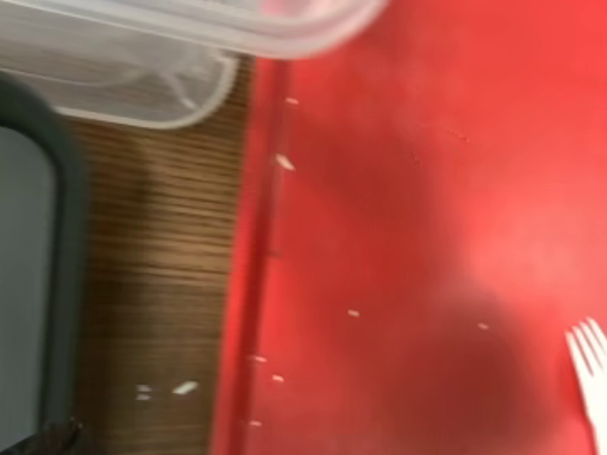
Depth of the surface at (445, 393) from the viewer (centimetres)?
22.0 centimetres.
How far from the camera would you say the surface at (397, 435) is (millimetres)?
215 millimetres.
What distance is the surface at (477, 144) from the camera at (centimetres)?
21.3 centimetres.
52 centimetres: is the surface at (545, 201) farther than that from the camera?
No.
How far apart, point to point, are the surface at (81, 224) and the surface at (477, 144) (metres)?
0.146 metres.
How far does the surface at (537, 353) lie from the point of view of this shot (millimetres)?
234 millimetres.
